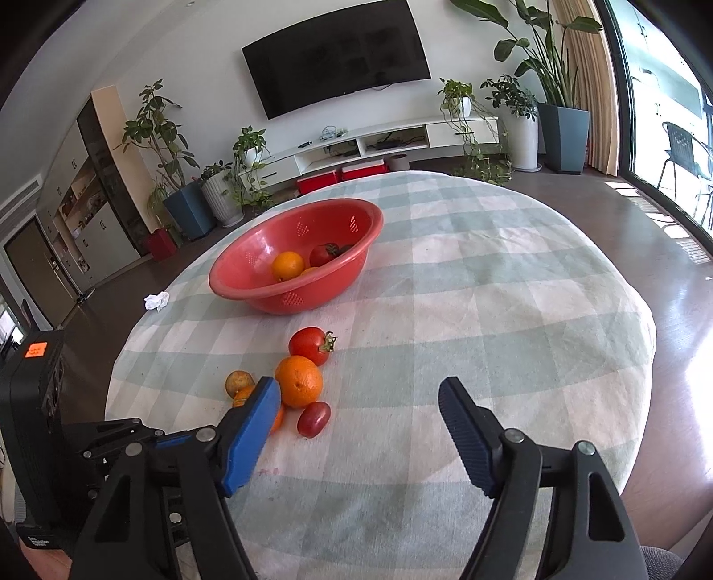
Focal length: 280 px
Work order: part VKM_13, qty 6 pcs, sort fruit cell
- closer to camera: the bowl located at x=356, y=214 or the spot at pixel x=458, y=101?
- The bowl located at x=356, y=214.
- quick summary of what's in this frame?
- A gripper with two open fingers over a round table with a checked cloth, some fruit and a red colander, with a TV and potted plants in the room behind.
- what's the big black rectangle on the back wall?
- a flat-screen TV
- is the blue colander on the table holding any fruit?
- colander's red, and yes it has fruit in it
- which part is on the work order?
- The work order lists part VKM_13.
- What's the camera's distance to the spot at pixel x=558, y=206?
- 1154 millimeters.
